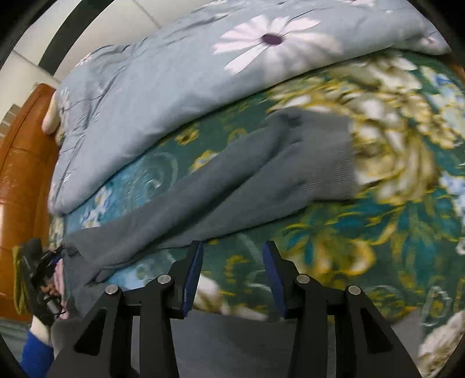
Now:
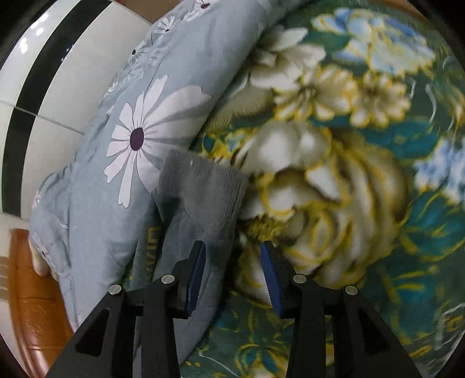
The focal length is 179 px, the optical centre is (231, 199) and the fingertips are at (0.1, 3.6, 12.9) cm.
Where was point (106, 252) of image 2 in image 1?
[174, 103]
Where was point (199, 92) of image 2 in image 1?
[337, 46]
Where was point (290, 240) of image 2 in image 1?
[367, 154]
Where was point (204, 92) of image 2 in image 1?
[340, 49]
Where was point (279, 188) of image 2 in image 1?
[367, 125]
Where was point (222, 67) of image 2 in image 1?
[357, 46]
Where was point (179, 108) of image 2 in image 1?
[321, 44]
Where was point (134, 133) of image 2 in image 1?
[269, 36]
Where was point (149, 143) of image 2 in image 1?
[284, 48]
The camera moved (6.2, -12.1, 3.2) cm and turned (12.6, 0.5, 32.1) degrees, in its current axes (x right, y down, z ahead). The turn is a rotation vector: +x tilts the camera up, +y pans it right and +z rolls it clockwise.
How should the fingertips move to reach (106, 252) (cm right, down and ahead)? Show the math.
Match in image 1: (174, 103)
Lens distortion: too large to triangulate
Depth: about 24.1 cm
Right of the camera: about -21.4 cm
Down from the camera: about 9.1 cm
From the fingertips = (right, down, depth) - fingertips = (-21.4, 9.1, 24.1) - (0.1, 3.6, 12.9) = (-21.5, 5.5, 11.2) cm
Between the fingers? no
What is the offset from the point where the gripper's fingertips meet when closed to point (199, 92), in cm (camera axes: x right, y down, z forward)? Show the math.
Match in image 1: (337, 46)
Lens distortion: too large to triangulate
Depth: about 18.5 cm
Right of the camera: about -3.9 cm
Down from the camera: about -12.9 cm
From the fingertips = (right, down, depth) - fingertips = (-3.9, -12.9, 18.5) - (0.1, 3.6, 12.9) = (-4.0, -16.5, 5.6) cm
Between the fingers? no
